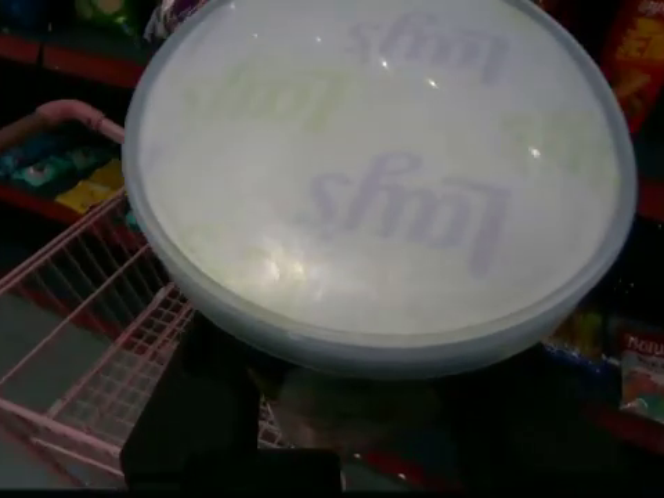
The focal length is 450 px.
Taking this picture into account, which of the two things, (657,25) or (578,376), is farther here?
(578,376)

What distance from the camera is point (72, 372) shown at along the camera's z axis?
1.268 metres

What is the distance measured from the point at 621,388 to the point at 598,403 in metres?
0.056

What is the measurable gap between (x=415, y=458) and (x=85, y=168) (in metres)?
1.168

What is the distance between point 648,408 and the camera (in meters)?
0.752

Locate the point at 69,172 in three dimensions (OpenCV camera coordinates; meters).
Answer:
(-0.731, -0.214, 1.224)

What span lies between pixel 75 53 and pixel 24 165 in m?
0.590

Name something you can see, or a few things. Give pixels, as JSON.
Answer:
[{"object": "lid", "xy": [382, 165]}]

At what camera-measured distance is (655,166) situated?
54.9 cm

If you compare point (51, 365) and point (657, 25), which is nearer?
point (657, 25)

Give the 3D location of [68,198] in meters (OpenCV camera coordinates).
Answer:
(-0.688, -0.132, 1.146)

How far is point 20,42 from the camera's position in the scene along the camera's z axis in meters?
0.851

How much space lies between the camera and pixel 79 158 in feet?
4.132

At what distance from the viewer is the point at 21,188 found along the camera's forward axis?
1194mm

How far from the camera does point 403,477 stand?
1.077m

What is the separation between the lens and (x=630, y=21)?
1.685 feet

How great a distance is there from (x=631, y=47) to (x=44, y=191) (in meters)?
1.290

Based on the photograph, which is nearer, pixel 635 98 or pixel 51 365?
pixel 635 98
